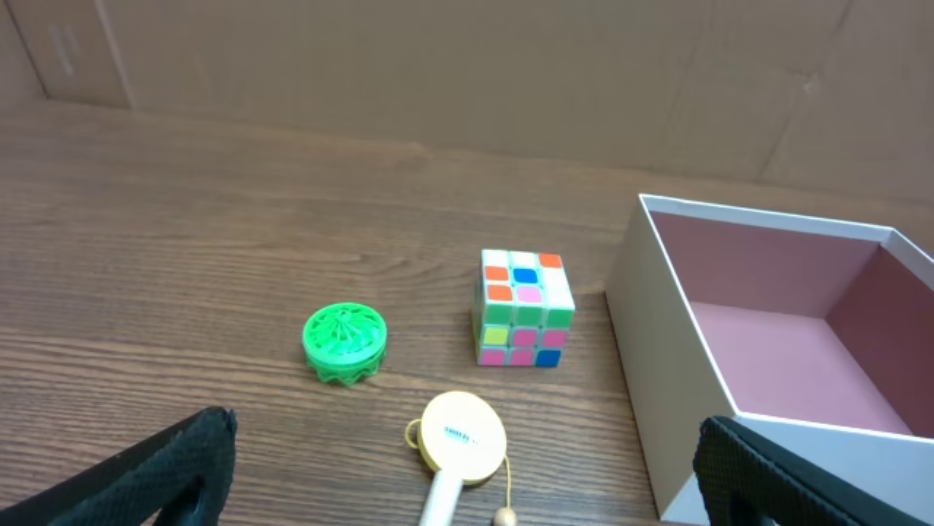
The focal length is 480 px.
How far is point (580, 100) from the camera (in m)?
0.555
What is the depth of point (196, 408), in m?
0.270
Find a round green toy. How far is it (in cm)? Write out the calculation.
Position in the image: (345, 329)
Edge pixels: (344, 303), (344, 385)
Span in pixels = 385 - 303 = 82 px
Real span ≈ 5.4 cm
Depth = focal length * real span / span in pixels = 480 * 5.4 / 82 = 31.6 cm
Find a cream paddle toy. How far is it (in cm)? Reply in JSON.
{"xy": [461, 431], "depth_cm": 25.8}
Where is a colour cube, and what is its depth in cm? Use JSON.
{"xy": [523, 304], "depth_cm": 28.8}
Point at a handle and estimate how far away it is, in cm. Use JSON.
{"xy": [448, 482], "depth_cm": 23.6}
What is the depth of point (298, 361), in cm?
30.5
